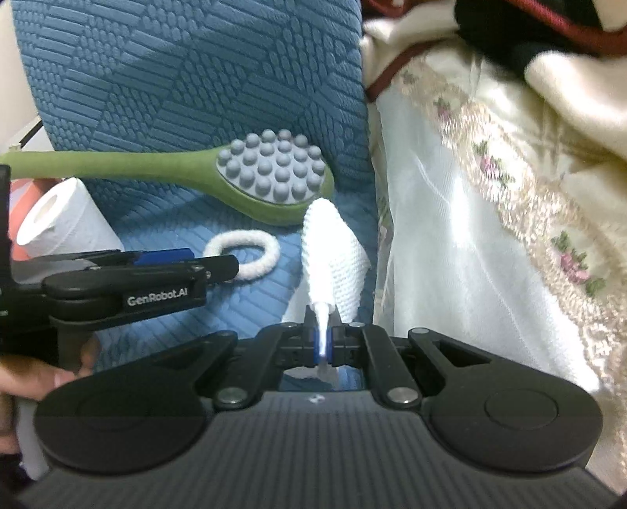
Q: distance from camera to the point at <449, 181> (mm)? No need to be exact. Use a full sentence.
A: The point at <449, 181> has a depth from the camera of 123 millimetres.
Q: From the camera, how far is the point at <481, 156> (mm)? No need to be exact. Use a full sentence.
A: The image puts the point at <481, 156> at a depth of 108 millimetres.
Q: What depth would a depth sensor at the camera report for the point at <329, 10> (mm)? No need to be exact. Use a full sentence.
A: From the lens, the point at <329, 10> is about 174 millimetres away.
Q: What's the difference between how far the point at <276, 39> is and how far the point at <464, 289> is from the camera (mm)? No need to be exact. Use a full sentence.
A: Seen from the camera, the point at <276, 39> lies further off than the point at <464, 289> by about 90 millimetres.
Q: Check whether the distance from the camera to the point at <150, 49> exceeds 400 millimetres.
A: No.
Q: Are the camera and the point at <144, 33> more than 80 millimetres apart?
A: Yes.
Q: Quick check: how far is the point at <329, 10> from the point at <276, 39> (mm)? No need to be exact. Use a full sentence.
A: The segment joining the point at <329, 10> and the point at <276, 39> has a length of 51 millimetres.
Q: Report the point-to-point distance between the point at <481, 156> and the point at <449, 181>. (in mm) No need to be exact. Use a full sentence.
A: The distance separating the point at <481, 156> and the point at <449, 181> is roughly 20 millimetres.
